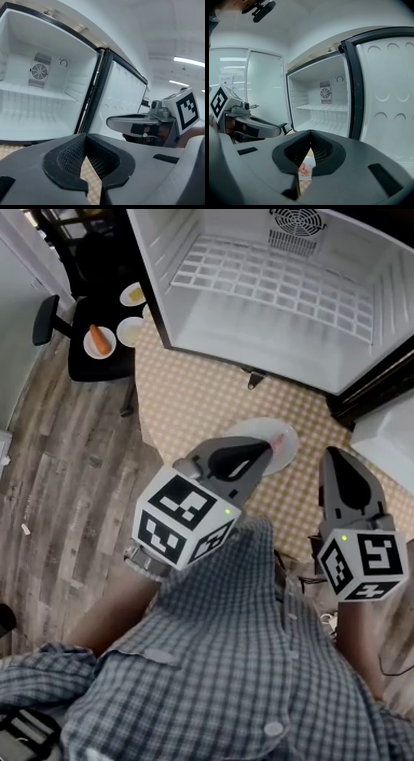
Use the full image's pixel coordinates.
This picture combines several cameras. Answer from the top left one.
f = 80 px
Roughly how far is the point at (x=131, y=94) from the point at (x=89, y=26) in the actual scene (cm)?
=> 146.4 cm.
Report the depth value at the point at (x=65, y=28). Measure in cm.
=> 16.1 cm.
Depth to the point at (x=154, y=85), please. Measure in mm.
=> 5385 mm.
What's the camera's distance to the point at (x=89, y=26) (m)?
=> 0.994 m.
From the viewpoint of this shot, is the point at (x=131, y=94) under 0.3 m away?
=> No.
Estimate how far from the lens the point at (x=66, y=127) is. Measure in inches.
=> 14.4 in.
